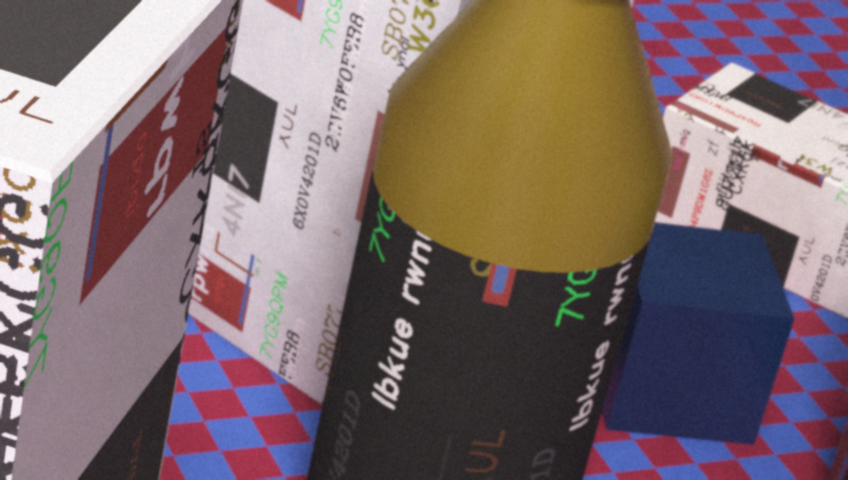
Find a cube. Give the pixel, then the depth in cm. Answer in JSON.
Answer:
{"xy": [700, 338], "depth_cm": 64.8}

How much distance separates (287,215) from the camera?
2.076ft

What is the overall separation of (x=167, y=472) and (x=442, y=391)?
3.85 inches

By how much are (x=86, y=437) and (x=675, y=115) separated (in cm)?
41.6

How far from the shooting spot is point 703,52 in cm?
86.2

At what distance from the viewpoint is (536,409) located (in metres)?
0.544

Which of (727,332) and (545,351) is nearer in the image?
(545,351)

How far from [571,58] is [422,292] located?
0.194 ft

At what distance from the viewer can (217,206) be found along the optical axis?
0.649m

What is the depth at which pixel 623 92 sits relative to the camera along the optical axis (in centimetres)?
52.0

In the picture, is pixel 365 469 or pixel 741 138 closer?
pixel 365 469

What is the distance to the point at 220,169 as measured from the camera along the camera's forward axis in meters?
0.644

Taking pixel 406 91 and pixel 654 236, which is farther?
pixel 654 236

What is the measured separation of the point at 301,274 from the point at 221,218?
1.11 inches

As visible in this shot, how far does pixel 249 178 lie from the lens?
0.638 m

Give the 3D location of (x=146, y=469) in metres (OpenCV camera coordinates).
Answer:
(-0.041, 0.034, 0.382)

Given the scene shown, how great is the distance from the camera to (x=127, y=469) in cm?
37.1

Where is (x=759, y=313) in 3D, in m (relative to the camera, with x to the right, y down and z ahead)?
(0.084, 0.019, 0.647)
